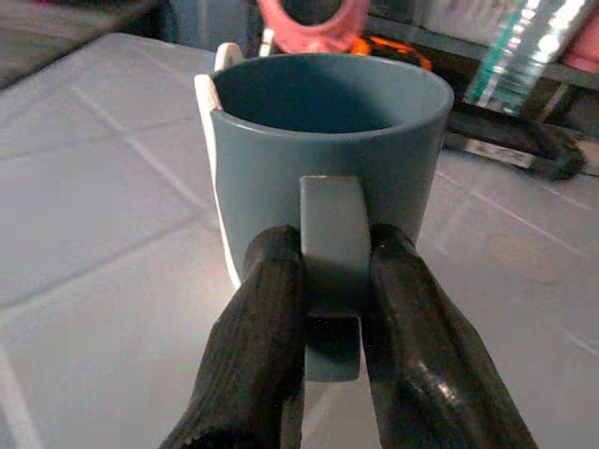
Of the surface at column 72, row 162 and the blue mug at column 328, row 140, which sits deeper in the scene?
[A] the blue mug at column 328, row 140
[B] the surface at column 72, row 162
B
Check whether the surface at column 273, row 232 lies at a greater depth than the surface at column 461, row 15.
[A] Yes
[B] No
B
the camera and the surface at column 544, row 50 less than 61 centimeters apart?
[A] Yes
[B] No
A
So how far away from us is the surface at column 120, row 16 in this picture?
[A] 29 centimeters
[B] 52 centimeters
B
